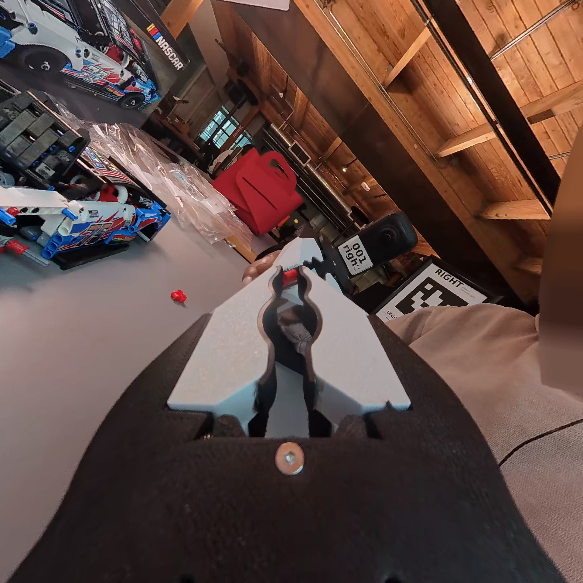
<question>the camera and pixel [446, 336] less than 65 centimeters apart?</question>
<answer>Yep.</answer>
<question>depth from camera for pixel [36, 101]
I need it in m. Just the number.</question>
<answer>0.170</answer>
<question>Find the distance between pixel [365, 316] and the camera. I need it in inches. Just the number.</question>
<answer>3.7</answer>
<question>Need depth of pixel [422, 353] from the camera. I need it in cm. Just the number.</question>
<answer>34.1</answer>
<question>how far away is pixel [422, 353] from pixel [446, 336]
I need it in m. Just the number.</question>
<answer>0.043</answer>
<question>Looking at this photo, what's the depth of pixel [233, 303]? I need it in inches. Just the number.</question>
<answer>4.0</answer>
